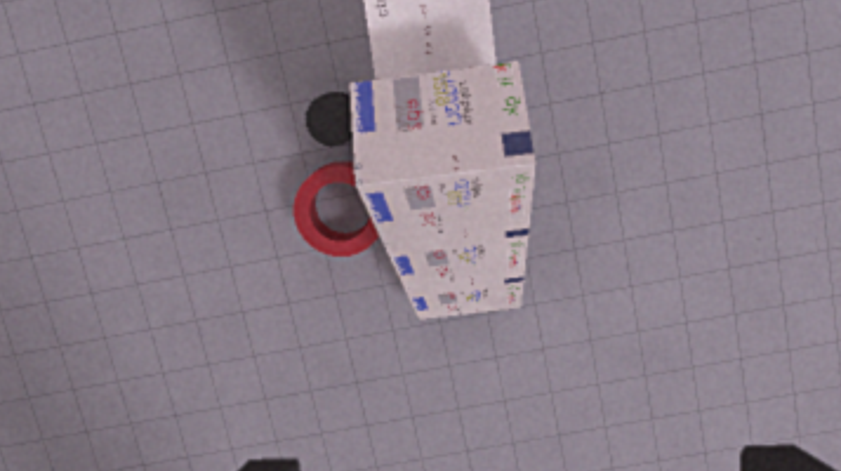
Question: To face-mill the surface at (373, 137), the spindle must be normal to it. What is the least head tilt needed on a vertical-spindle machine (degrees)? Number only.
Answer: 34

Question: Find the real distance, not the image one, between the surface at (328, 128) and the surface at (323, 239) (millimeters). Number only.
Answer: 59

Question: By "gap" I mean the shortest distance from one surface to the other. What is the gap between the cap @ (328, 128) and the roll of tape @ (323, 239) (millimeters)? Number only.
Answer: 10

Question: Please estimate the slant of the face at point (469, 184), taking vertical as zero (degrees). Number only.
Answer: 35

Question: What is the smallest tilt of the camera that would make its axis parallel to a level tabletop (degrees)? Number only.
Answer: 75

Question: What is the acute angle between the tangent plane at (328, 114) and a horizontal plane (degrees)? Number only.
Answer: 0

